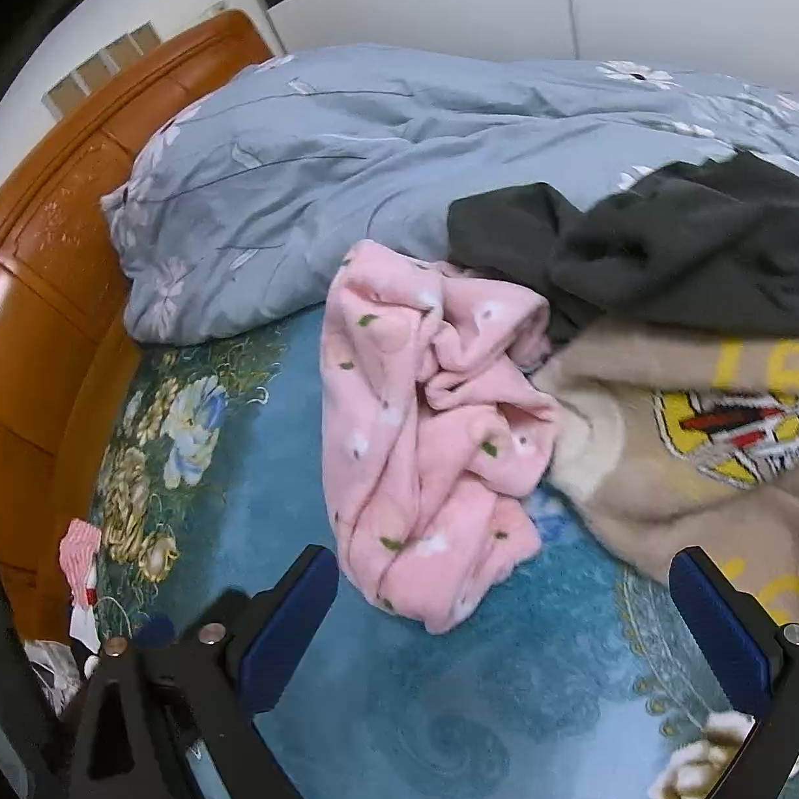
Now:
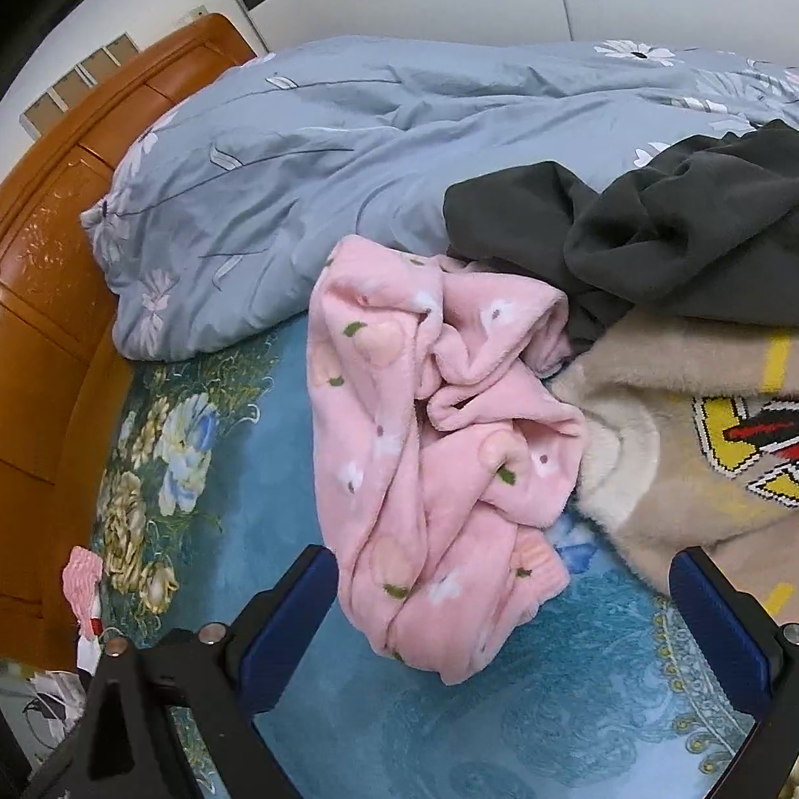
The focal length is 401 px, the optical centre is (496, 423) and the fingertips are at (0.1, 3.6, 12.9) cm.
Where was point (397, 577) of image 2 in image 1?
[392, 531]
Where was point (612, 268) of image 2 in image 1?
[587, 279]
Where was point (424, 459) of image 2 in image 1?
[421, 433]
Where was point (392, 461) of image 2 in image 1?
[394, 432]
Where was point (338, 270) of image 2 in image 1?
[354, 269]
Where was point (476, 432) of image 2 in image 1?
[466, 411]
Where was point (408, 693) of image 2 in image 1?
[393, 647]
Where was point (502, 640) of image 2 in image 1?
[480, 596]
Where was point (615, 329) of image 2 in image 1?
[588, 331]
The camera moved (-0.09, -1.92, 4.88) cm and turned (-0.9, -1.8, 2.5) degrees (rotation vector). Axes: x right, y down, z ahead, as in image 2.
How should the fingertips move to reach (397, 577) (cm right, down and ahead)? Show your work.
In image 1: (392, 531)
Lens distortion: too large to triangulate
Depth by eye: about 25.1 cm
Right of the camera: about -6.7 cm
Down from the camera: about 10.4 cm
From the fingertips = (right, down, depth) - fingertips = (-6.7, 10.4, 25.1) - (0.1, 3.6, 12.9) = (-6.8, 6.8, 12.2) cm
Is that point where the fingertips would close? no
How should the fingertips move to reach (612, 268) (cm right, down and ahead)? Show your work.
In image 1: (587, 279)
Lens distortion: too large to triangulate
Depth by eye: about 24.3 cm
Right of the camera: about 7.6 cm
Down from the camera: about -10.2 cm
From the fingertips = (right, down, depth) - fingertips = (7.6, -10.2, 24.3) - (0.1, 3.6, 12.9) = (7.5, -13.8, 11.4) cm
Is that point where the fingertips would close? no
